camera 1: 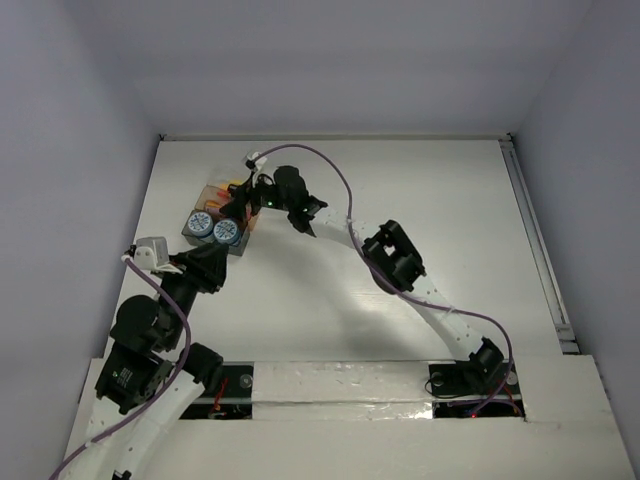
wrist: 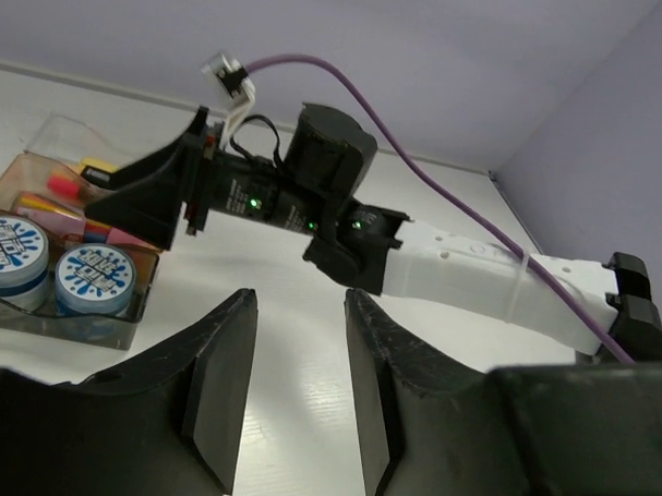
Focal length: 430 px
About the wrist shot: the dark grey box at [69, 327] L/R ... Left.
